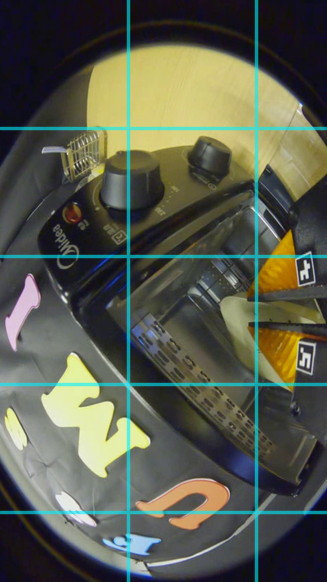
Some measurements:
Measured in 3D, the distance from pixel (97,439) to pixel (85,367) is 23.2 centimetres.
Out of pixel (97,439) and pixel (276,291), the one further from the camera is pixel (97,439).
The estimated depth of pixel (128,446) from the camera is 36.5 centimetres.
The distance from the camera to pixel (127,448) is 36.2 centimetres.
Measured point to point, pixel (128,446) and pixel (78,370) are 28.2 centimetres apart.
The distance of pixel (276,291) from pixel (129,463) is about 60.0 centimetres.
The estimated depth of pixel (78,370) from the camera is 43.2 centimetres.
